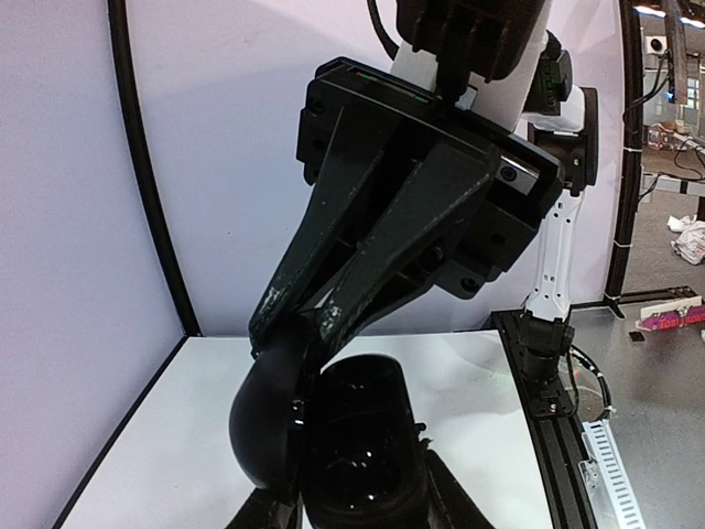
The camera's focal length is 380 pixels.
Input: Camera-wise, the spot at <654, 261> or the spot at <401, 395>, which is closer? Use a full sentence.
Output: When the spot at <654, 261> and the spot at <401, 395> are compared by distance to the camera, the closer is the spot at <401, 395>.
Input: Which of the spot at <45, 193> and the spot at <448, 342> is the camera farther from? Use a full sentence.
Output: In terms of distance to the camera, between the spot at <45, 193> and the spot at <448, 342> the larger belongs to the spot at <448, 342>.
Input: How do the spot at <566, 186> and the spot at <311, 431> compare, which is closer to the camera? Use a full sentence.
Output: From the camera's viewpoint, the closer of the spot at <566, 186> and the spot at <311, 431> is the spot at <311, 431>.
Input: Roughly how far is the spot at <448, 342> from the spot at <401, 395> in the actual scene? Use a full sentence.
Output: The distance of the spot at <448, 342> from the spot at <401, 395> is about 664 mm.
Input: The spot at <260, 333> is how far from the camera? Use a full sentence.
Output: The camera sees the spot at <260, 333> at a depth of 99 mm.
